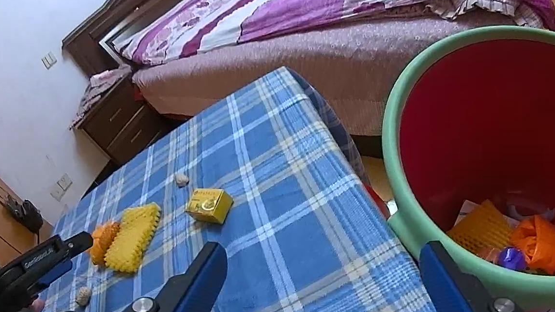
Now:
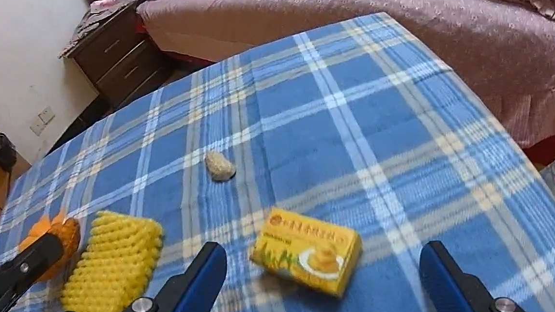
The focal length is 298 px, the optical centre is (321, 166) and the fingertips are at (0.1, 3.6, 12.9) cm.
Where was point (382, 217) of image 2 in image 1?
[246, 186]
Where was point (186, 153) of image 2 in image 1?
[166, 178]
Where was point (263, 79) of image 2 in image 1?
[206, 129]
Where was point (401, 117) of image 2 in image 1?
[267, 135]
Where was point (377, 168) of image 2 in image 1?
[249, 164]
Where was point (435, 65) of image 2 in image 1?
[295, 98]
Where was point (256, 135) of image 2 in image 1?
[199, 161]
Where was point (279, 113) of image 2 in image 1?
[211, 147]
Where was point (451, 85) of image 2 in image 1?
[299, 109]
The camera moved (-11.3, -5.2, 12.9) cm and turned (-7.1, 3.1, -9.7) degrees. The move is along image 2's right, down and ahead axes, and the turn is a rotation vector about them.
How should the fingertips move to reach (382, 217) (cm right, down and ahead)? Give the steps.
Match in image 1: (246, 186)
Lens distortion: small
Corrected for the turn = (246, 186) rotated by (7.1, -3.1, 9.7) degrees = (229, 135)
Parallax in x = 229 - 382 = -153 px
Pixels from centre = 229 - 321 = -92 px
Depth = (focal length · move right - pixels from centre · move ahead) / parallax = (298 · (-11.3) - (-92) · 12.9) / (-153) = (-3367.4 - (-1186.8)) / (-153) = -2180.6 / (-153) = 14.3 cm
Right of the camera = (x - centre x) · depth / focal length = (382 - 321) · 14.3 / 298 = 2.9 cm
Down from the camera = (y - centre y) · depth / focal length = (217 - 166) · 14.3 / 298 = 2.4 cm
From the fingertips = (right, down, depth) - fingertips = (2.9, 2.4, 14.3) - (0.1, 3.6, 12.9) = (2.8, -1.2, 1.4) cm
Is that point where the fingertips would close? no
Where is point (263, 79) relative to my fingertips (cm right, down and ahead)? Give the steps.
Match in image 1: (206, 129)
Lens distortion: too large to triangulate
Depth ≈ 22.7 cm
Right of the camera ≈ -4.6 cm
Down from the camera ≈ -6.9 cm
From the fingertips = (right, down, depth) - fingertips = (-4.6, -6.9, 22.7) - (0.1, 3.6, 12.9) = (-4.7, -10.5, 9.8) cm
Is that point where the fingertips would close? no
